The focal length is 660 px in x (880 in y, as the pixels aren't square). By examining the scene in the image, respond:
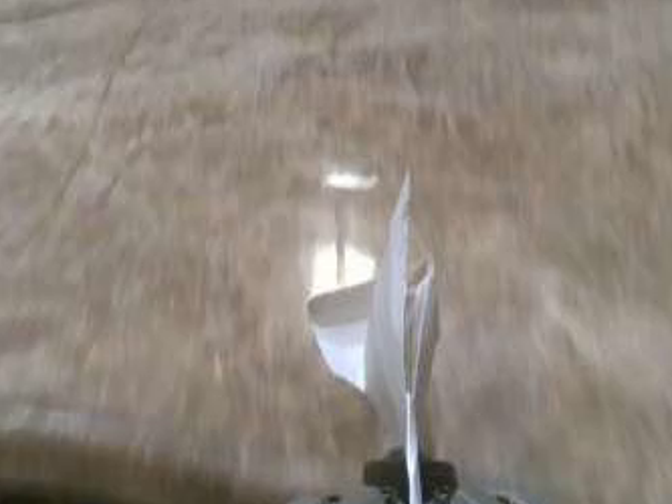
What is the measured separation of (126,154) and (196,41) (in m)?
0.107

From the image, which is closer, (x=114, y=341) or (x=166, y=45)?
(x=114, y=341)

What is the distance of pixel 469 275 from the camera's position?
323 millimetres

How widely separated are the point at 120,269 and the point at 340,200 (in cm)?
12.3

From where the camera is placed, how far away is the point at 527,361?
286mm

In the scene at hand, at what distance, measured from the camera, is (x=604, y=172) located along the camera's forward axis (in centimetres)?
35.3

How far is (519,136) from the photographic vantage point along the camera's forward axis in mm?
381

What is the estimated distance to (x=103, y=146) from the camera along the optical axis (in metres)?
0.436

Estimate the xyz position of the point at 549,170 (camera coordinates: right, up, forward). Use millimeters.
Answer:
(119, 34, 359)

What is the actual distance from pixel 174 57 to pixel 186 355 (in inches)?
9.07

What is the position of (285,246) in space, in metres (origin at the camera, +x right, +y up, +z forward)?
(-0.026, 0.002, 0.354)

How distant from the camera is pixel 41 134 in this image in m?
0.455

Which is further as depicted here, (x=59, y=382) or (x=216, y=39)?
(x=216, y=39)

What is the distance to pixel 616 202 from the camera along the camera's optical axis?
337mm

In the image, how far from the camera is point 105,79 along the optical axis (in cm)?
48.7

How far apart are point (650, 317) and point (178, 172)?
0.894ft

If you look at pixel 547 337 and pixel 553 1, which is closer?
pixel 547 337

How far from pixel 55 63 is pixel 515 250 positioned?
0.369m

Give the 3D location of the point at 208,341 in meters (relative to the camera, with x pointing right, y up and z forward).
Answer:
(-0.061, -0.033, 0.321)

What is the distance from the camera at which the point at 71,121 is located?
45.9 centimetres

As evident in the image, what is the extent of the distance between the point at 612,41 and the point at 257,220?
0.825 ft
